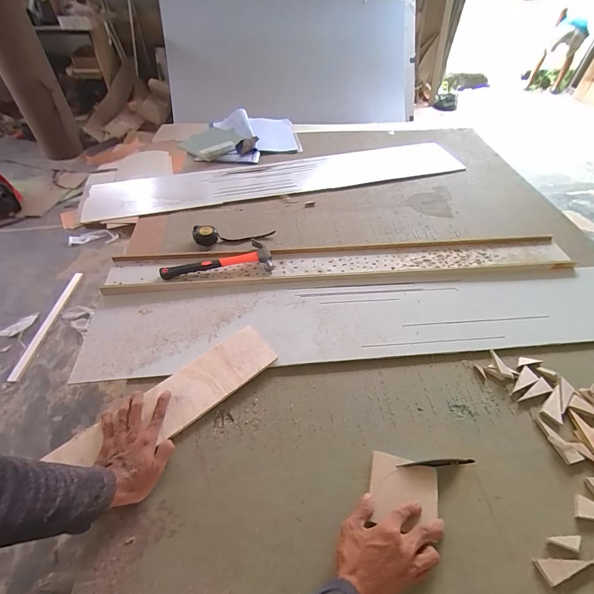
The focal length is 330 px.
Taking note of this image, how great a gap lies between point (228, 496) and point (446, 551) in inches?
12.75

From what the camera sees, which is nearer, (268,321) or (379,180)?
(268,321)

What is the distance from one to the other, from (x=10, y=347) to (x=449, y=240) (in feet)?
6.15

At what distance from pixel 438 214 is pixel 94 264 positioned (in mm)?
1865

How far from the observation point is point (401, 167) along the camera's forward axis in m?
1.14

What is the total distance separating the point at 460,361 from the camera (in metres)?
0.66

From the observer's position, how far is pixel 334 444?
1.836ft

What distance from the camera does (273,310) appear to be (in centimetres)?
72.9

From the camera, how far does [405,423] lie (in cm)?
58.6

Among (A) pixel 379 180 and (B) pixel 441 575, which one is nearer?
(B) pixel 441 575

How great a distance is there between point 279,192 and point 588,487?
3.205 ft

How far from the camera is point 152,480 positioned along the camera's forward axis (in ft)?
1.62

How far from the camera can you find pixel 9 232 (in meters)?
2.04

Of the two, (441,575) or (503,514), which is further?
(503,514)

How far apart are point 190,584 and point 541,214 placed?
1192 mm

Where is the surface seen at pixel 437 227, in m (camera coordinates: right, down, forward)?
(0.405, -0.201, 0.947)

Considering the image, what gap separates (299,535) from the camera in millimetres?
473

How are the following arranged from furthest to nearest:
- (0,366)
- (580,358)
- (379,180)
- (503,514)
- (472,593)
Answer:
(0,366) → (379,180) → (580,358) → (503,514) → (472,593)

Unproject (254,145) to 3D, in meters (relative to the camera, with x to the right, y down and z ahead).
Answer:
(-0.154, -0.551, 1.192)

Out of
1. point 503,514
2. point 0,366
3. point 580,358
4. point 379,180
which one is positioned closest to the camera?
point 503,514

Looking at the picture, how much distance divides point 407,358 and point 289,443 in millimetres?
289

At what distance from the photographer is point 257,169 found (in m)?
1.13

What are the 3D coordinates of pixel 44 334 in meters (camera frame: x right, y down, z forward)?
(-1.219, 0.179, 1.585)
